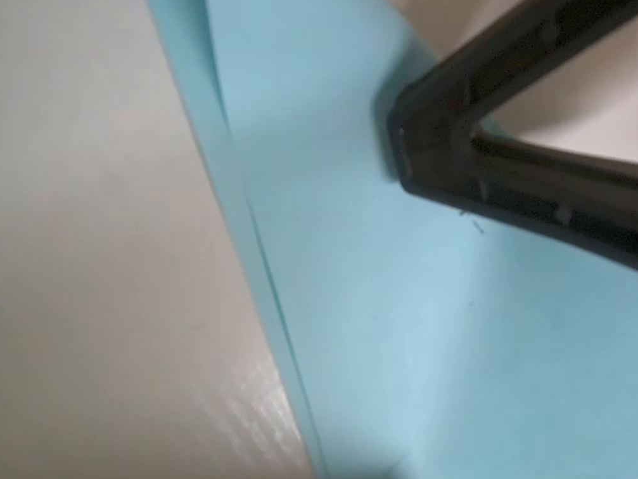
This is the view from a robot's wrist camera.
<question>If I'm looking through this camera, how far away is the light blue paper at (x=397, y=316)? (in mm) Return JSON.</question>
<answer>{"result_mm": 88}</answer>
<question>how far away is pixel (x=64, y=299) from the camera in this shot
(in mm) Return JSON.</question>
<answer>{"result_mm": 70}</answer>
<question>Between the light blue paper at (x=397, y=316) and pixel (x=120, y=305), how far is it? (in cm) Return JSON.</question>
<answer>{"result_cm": 4.9}</answer>
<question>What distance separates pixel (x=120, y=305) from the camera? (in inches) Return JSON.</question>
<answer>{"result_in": 2.8}</answer>
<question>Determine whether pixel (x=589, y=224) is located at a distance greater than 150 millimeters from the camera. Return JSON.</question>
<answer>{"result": false}</answer>
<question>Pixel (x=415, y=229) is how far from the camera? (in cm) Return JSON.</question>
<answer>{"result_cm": 8.8}</answer>
